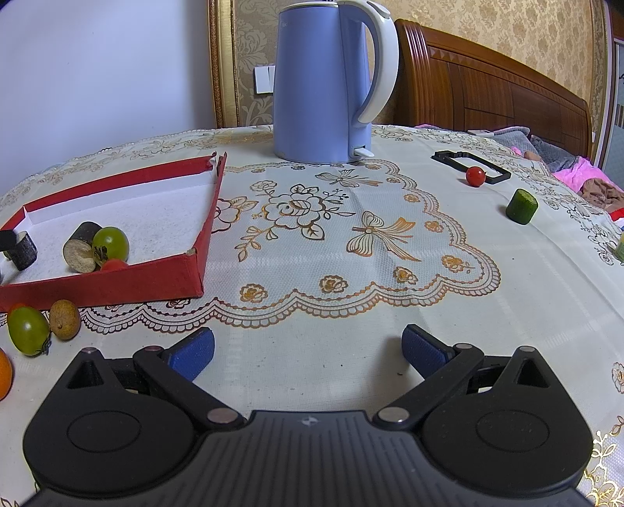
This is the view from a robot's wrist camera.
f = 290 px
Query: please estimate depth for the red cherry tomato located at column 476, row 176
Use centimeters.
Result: 31.7 centimeters.
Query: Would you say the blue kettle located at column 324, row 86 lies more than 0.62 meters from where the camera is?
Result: No.
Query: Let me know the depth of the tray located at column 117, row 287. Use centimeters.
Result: 15.7 centimeters.
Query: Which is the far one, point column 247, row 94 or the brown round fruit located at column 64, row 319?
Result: Point column 247, row 94.
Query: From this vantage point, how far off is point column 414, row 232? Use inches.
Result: 9.3 inches.
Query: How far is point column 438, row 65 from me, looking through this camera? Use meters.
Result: 0.789 meters.
